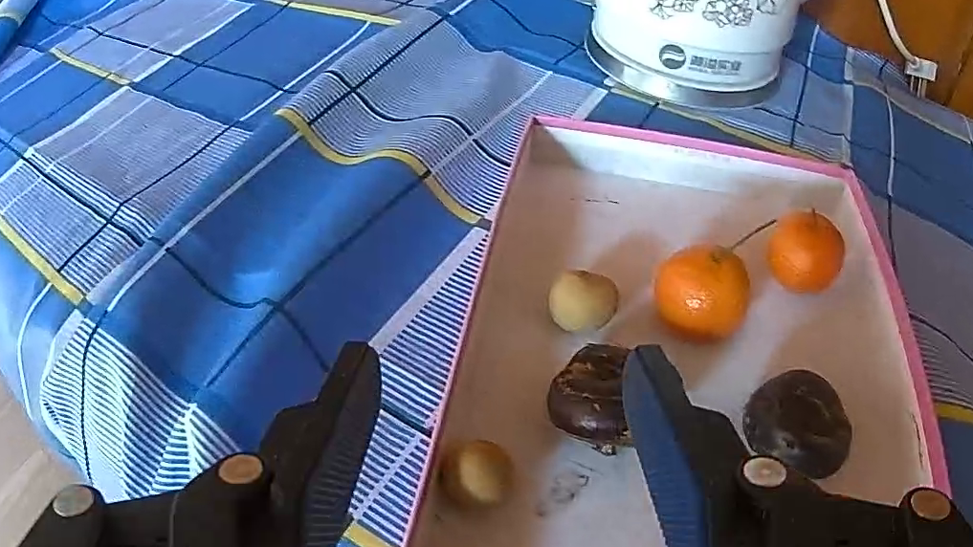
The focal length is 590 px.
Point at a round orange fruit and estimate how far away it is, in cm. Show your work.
Location: (703, 284)
Opposite edges: (701, 244), (701, 339)
Size in pixels = 339 − 244 = 95 px
Real size ≈ 3.9 cm
Depth = focal length × real size / size in pixels = 590 × 3.9 / 95 = 24.2 cm
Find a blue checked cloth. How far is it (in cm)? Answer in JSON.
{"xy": [325, 142], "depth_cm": 32.4}
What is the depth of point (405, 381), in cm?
22.2
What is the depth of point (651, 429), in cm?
9.7
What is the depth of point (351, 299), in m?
0.237
